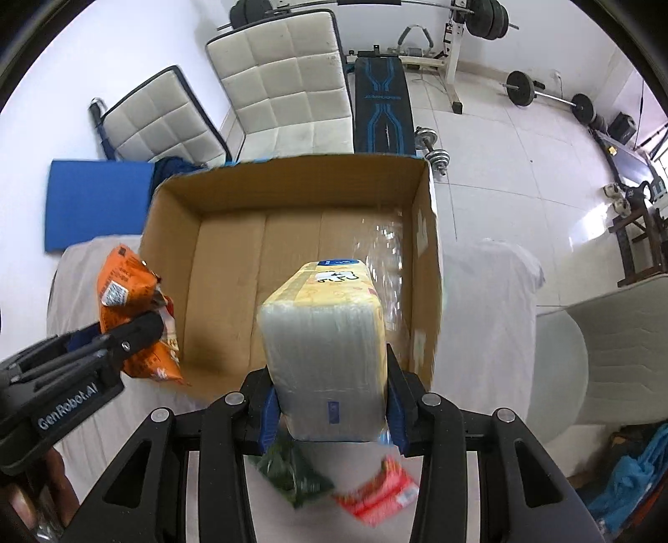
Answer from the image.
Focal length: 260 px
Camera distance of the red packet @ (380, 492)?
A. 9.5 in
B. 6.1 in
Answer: A
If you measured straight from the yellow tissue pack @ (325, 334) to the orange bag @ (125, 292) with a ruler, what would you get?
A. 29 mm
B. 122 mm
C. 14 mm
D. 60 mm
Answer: B
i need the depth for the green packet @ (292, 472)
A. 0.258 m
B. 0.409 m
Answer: A
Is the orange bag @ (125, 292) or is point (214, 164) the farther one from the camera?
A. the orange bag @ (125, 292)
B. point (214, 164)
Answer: B
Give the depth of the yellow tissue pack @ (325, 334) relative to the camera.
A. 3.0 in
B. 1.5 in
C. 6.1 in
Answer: A
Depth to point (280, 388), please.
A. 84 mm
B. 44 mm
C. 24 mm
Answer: A
